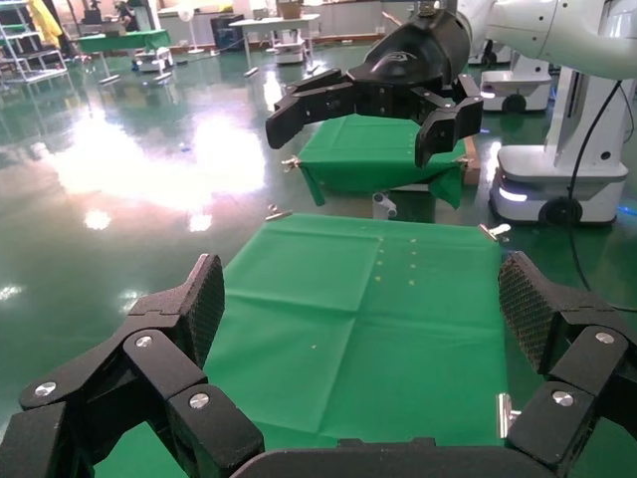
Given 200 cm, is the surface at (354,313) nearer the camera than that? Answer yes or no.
Yes.
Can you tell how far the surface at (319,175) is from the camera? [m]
Approximately 1.58 m.
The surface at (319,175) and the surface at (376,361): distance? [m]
Approximately 0.97 m.
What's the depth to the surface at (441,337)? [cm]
Approximately 77 cm.
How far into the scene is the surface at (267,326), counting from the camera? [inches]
Approximately 32 in.
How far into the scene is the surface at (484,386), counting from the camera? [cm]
Approximately 68 cm.
